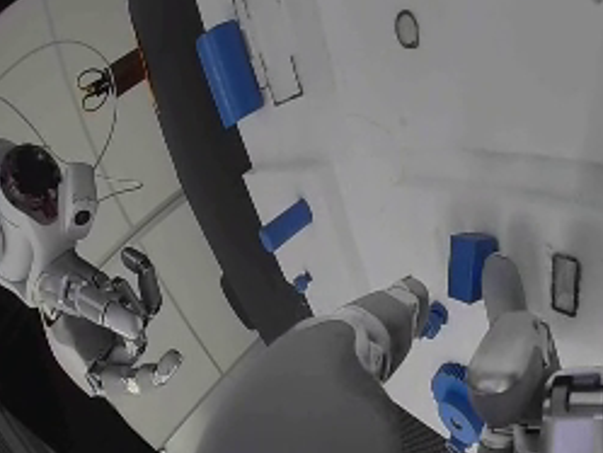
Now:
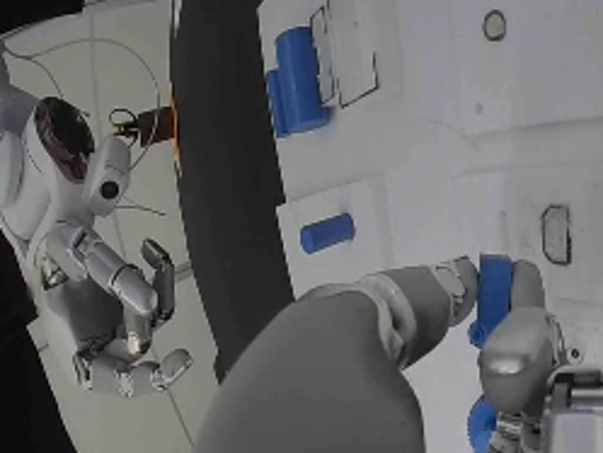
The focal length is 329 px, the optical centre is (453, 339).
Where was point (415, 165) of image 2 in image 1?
[356, 161]
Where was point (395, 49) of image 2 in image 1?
[318, 40]
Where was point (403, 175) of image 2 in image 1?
[347, 168]
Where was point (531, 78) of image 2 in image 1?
[451, 97]
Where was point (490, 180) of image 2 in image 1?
[423, 195]
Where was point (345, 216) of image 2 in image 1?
[301, 203]
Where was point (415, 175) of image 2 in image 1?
[357, 170]
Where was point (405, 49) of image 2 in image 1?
[328, 39]
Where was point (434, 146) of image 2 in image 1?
[370, 146]
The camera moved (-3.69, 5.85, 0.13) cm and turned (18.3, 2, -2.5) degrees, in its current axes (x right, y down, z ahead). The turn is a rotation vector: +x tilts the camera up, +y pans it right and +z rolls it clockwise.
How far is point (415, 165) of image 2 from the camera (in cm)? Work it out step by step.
Match in image 1: (356, 161)
Lens distortion: too large to triangulate
Depth: about 18.9 cm
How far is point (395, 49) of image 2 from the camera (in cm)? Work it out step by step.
Match in image 1: (318, 40)
Lens distortion: too large to triangulate
Depth: about 16.5 cm
